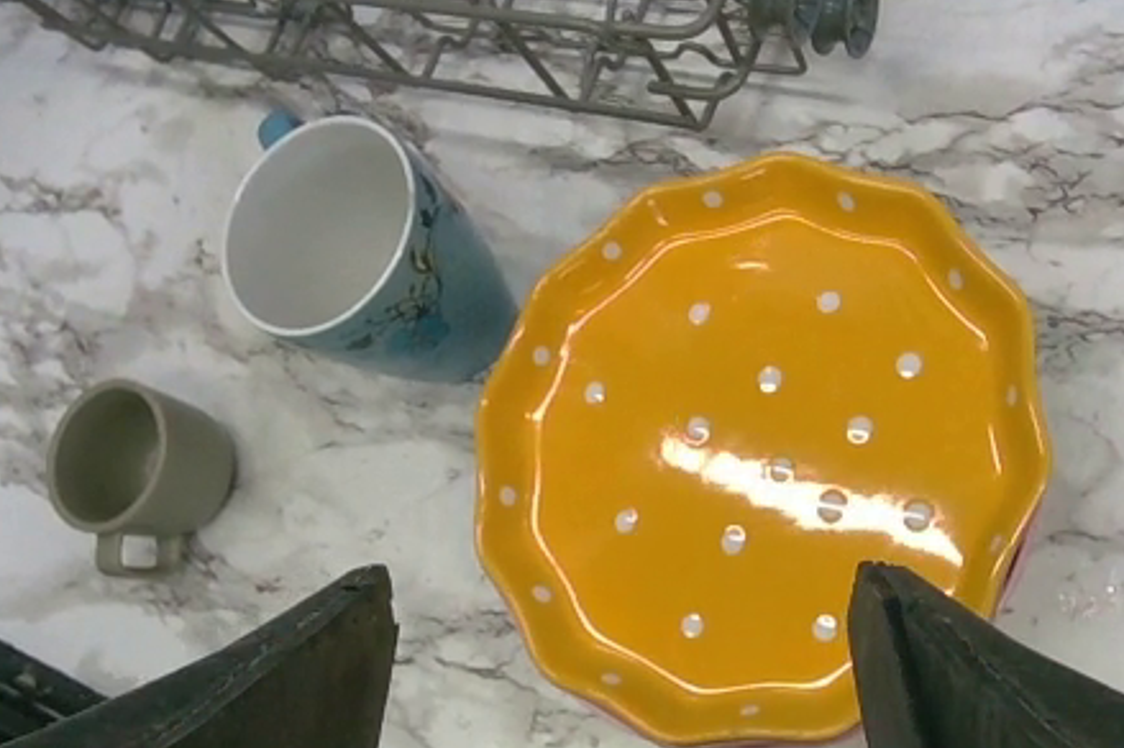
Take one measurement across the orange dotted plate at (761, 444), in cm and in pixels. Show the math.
Real span ≈ 19.2 cm
Edges: (525, 638), (992, 262)
Span in the image = √((992 - 525)² + (638 - 262)²) = 600 px
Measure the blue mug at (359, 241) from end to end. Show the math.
Real span ≈ 10.8 cm
Edges: (234, 198), (510, 293)
Span in the image = √((510 - 234)² + (293 - 198)²) = 292 px
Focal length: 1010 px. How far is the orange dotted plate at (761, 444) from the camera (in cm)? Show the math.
Distance from the camera = focal length × real span / span in the image = 1010 × 19.2 / 600 = 32.3 cm
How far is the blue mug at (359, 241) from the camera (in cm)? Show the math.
Distance from the camera = focal length × real span / span in the image = 1010 × 10.8 / 292 = 37.4 cm
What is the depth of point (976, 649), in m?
0.107
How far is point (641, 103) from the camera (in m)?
0.437
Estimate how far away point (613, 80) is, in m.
0.444
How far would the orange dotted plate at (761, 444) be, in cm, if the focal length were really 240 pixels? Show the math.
Distance from the camera = focal length × real span / span in the image = 240 × 19.2 / 600 = 7.7 cm
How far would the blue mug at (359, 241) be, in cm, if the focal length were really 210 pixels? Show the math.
Distance from the camera = focal length × real span / span in the image = 210 × 10.8 / 292 = 7.8 cm
